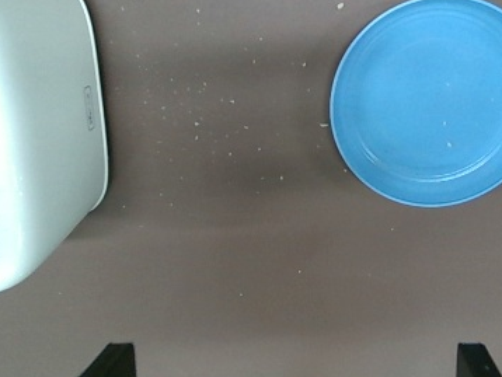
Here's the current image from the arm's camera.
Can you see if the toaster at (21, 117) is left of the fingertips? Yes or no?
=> yes
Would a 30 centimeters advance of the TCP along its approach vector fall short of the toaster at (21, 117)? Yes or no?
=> no
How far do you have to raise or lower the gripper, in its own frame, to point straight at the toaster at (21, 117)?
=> 6.6 centimeters up
